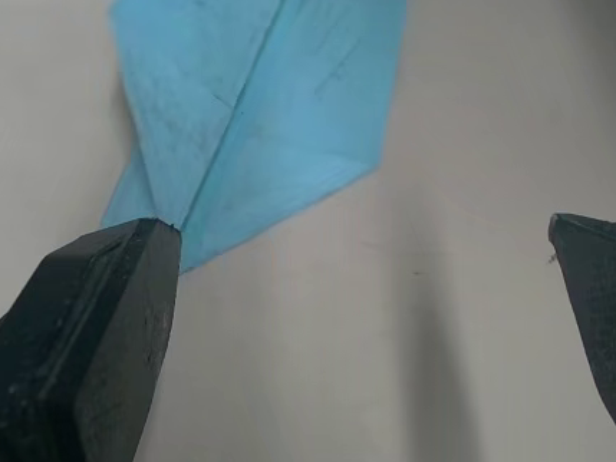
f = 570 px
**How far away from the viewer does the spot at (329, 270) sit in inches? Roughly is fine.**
Approx. 6 in

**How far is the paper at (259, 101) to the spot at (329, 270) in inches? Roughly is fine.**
Approx. 2 in

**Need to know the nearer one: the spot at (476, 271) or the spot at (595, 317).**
The spot at (595, 317)

